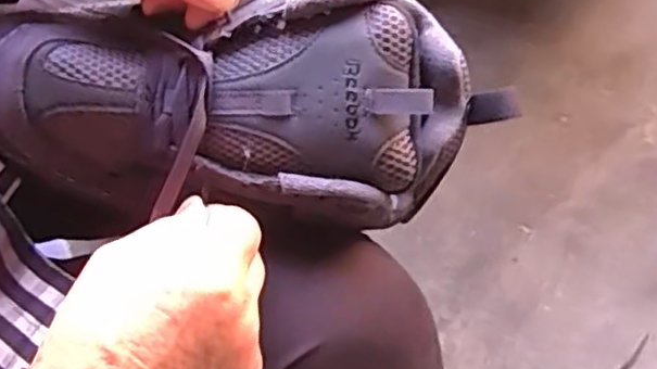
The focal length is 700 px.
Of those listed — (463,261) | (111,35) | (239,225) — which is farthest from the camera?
(463,261)

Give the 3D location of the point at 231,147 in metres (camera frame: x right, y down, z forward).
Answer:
(-0.045, -0.017, 0.319)

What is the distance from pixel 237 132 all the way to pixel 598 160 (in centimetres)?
61.1

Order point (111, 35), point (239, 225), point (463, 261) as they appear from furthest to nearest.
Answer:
point (463, 261) > point (111, 35) > point (239, 225)

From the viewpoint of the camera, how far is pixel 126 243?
0.936 ft

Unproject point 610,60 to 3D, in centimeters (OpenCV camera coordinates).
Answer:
(32.4, -14.7, 84.9)

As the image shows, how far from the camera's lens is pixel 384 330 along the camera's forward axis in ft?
1.099

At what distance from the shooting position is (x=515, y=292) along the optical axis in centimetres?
77.8

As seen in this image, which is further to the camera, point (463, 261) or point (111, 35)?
point (463, 261)

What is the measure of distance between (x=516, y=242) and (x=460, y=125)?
46.1 cm

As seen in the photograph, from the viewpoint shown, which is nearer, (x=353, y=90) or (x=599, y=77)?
(x=353, y=90)

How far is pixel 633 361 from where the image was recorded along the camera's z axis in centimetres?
78.7

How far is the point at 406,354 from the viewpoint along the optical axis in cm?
34.3

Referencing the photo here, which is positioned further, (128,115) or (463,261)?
(463,261)

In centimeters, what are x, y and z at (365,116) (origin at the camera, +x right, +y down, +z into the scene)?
(1.5, -3.0, 31.1)

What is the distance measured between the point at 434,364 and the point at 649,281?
0.521m

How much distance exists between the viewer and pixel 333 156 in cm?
31.5

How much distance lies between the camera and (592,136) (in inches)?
32.69

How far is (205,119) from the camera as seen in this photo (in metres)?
0.313

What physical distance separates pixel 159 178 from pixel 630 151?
2.105 feet

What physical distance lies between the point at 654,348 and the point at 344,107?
0.616 meters

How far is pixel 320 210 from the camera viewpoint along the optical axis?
334 mm

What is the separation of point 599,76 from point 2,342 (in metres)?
0.722
